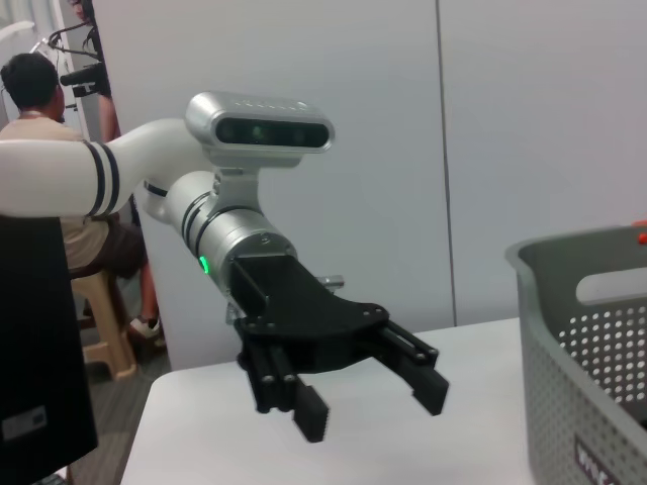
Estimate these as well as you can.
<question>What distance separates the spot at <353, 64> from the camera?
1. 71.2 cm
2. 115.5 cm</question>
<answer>1.</answer>
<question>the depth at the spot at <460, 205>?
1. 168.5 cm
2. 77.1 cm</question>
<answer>2.</answer>
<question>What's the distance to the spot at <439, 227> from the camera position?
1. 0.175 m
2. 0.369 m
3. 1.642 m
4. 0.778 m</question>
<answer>4.</answer>
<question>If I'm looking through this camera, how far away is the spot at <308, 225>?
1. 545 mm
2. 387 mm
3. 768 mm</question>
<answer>3.</answer>
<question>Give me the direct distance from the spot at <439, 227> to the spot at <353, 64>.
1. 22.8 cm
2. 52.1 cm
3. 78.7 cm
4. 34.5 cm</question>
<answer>1.</answer>
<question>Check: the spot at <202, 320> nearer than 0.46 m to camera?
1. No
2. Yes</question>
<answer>1.</answer>
